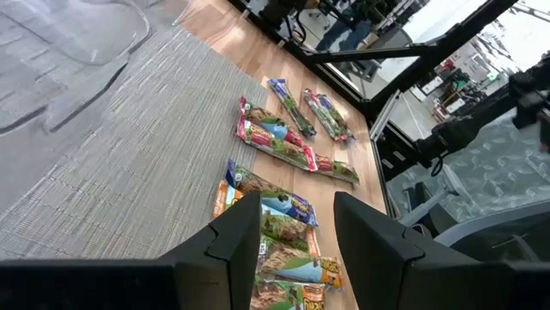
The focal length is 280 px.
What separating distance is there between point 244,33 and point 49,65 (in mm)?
400

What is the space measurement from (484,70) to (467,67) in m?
0.225

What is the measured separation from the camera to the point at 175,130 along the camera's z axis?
0.304 metres

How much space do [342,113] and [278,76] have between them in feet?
0.643

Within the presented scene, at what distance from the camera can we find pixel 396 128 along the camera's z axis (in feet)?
2.640

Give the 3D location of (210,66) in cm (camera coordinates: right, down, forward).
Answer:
(-10.1, -13.8, 42.3)

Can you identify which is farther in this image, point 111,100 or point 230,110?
point 230,110

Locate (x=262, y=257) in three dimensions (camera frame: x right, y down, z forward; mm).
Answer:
(-14, 95, 266)

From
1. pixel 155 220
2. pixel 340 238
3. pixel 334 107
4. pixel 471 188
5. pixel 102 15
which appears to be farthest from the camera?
pixel 471 188

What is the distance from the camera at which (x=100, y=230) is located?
203mm

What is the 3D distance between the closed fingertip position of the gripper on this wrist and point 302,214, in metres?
0.231

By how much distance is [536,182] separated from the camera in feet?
5.928

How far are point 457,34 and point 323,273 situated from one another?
599mm

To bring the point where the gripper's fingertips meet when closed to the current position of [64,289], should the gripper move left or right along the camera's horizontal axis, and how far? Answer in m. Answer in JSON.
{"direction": "left", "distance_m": 0.037}

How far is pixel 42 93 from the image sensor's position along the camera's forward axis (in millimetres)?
232

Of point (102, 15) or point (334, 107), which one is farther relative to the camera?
point (334, 107)

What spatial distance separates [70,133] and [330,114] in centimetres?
45.5

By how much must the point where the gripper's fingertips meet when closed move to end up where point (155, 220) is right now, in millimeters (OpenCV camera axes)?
(-112, 34, 124)

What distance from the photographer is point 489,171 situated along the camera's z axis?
79.87 inches

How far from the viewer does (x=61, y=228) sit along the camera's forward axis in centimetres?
18.7

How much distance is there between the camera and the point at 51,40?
0.269 meters

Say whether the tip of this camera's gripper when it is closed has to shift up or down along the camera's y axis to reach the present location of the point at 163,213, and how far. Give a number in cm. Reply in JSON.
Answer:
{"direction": "down", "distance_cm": 3.0}

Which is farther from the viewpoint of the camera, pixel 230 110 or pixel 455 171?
pixel 455 171

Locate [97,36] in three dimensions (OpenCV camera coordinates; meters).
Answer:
(-0.203, -0.136, 0.311)

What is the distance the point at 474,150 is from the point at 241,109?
2.389 metres

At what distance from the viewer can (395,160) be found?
2.724ft

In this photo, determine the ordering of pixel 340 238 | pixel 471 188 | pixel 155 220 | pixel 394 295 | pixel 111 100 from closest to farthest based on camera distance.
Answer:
pixel 394 295
pixel 340 238
pixel 155 220
pixel 111 100
pixel 471 188
